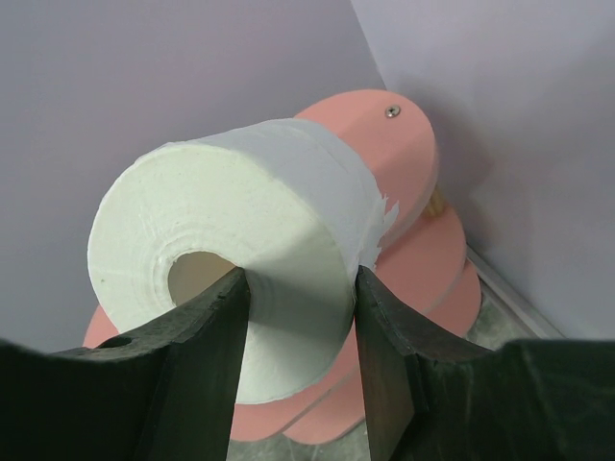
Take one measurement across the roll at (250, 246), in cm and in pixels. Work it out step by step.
Real size ≈ 9.2 cm
Edge pixels: (124, 172), (351, 306)
Size in pixels = √((351 − 124)² + (306 − 172)²) = 264 px
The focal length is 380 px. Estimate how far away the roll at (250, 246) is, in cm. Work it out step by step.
Distance from the camera = focal length × real size ÷ size in pixels = 380 × 9.2 ÷ 264 = 13.2 cm
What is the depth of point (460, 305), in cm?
55.0
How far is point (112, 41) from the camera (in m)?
0.33
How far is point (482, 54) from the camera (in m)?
0.26
